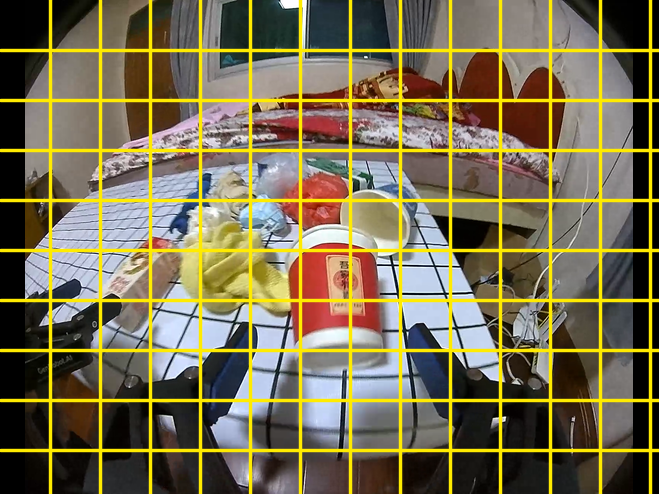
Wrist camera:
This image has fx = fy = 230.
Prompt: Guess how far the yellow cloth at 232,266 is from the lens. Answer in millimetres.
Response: 168 millimetres

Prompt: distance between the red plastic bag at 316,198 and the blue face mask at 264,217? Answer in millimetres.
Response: 67 millimetres

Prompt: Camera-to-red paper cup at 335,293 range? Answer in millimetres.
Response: 123 millimetres

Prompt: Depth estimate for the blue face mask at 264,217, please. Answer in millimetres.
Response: 262 millimetres

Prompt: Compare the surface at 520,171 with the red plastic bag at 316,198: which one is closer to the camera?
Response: The red plastic bag at 316,198

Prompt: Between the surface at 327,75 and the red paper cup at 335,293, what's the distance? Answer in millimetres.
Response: 2066 millimetres

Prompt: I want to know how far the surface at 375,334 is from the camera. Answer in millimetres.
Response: 118 millimetres

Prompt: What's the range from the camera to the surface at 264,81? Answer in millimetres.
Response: 1486 millimetres

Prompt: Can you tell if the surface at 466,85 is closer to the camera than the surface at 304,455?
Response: No

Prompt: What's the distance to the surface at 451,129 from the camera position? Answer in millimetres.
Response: 565 millimetres

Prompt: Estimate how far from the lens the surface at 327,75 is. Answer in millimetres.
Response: 1475 millimetres

